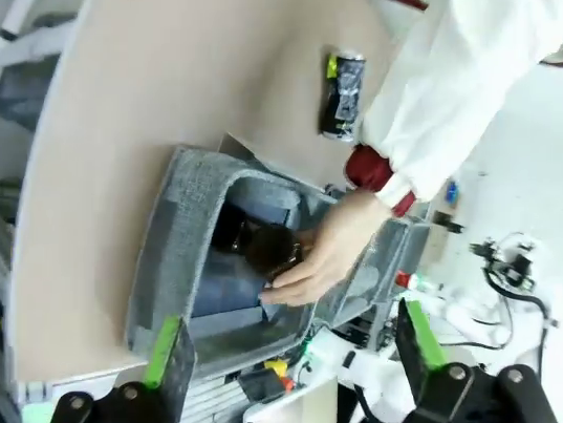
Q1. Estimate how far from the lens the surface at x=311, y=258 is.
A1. 15.5 inches

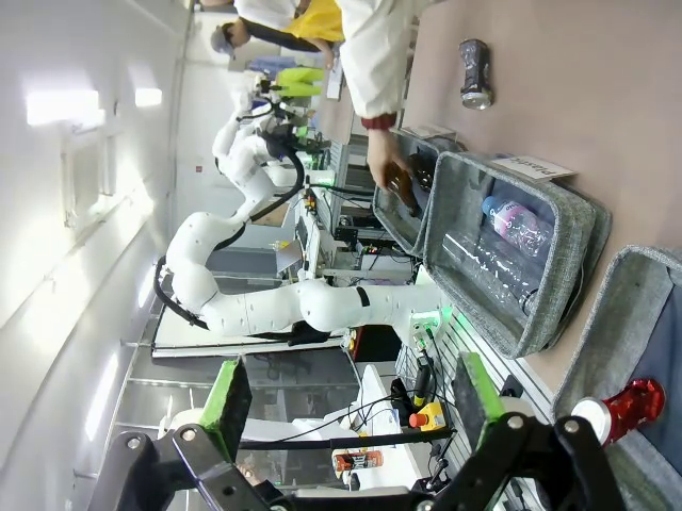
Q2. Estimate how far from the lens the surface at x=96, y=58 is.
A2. 95.1 inches

